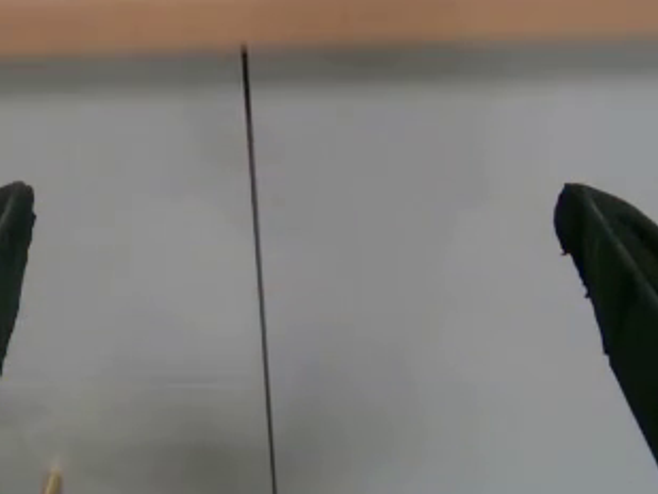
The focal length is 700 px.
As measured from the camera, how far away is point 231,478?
52.6 cm

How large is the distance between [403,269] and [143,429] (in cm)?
22.2

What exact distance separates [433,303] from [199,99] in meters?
0.177

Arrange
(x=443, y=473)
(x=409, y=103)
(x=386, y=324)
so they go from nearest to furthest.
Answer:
(x=409, y=103)
(x=386, y=324)
(x=443, y=473)

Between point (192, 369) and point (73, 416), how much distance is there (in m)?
0.098

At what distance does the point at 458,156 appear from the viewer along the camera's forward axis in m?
0.306

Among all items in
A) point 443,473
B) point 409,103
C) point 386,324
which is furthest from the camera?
point 443,473

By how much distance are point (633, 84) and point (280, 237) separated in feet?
0.535

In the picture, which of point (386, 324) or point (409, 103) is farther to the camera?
point (386, 324)

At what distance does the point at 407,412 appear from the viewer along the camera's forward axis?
46.7 centimetres

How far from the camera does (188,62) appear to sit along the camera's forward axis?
261 mm

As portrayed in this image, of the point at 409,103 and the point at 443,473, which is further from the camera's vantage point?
the point at 443,473

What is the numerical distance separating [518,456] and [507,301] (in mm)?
191

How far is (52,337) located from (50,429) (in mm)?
110

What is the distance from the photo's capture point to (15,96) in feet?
0.863

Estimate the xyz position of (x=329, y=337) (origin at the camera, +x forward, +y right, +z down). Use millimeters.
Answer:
(399, -1, 51)

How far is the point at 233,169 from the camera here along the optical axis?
300 millimetres

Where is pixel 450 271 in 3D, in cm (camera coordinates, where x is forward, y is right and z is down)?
(36.3, 6.1, 1.2)

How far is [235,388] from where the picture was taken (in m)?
0.434

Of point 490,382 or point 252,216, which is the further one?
point 490,382

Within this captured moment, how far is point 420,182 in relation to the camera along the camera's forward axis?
1.037 ft

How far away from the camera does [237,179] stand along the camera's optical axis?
0.306 m

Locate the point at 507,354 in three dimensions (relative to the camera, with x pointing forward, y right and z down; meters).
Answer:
(0.424, 0.103, 0.062)
